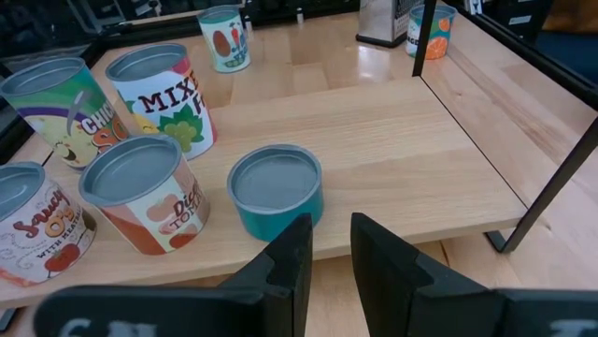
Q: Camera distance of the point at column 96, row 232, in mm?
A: 228
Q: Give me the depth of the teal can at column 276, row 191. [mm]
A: 204
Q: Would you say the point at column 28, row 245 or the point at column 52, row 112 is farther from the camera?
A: point at column 52, row 112
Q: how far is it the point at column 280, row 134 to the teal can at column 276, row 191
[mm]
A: 101
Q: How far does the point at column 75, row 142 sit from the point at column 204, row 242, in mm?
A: 154
